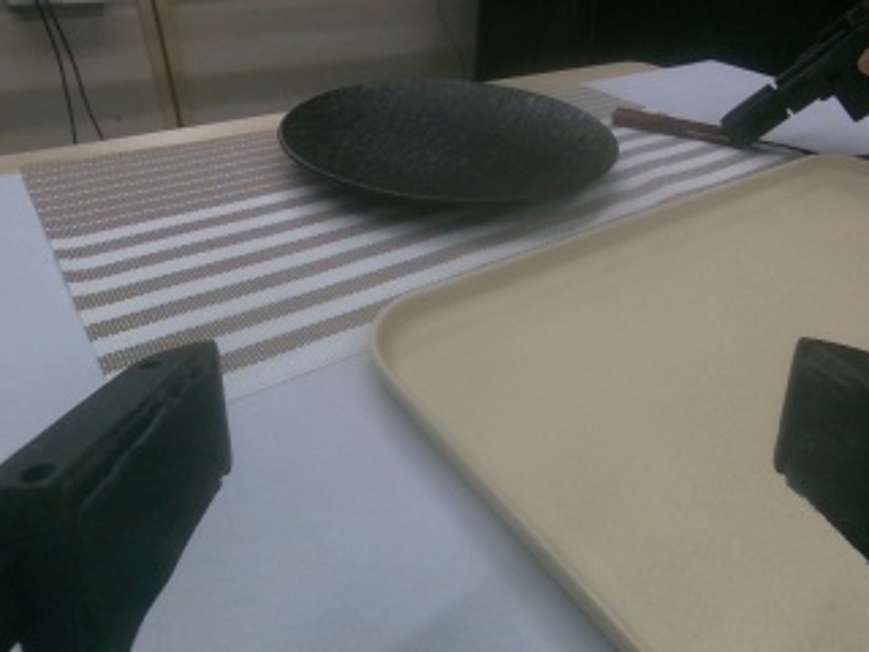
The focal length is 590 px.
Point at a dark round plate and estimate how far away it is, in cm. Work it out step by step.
Location: (424, 139)
Edge pixels: (281, 139), (612, 139)
Size in the image = 612 − 281 = 331 px
Real size ≈ 20.4 cm
Depth = focal length × real size ÷ size in the image = 590 × 20.4 ÷ 331 = 36.4 cm
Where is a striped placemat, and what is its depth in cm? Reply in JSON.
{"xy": [218, 248], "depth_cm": 28.7}
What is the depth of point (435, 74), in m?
1.76
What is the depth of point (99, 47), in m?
1.23
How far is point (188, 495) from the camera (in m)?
0.08
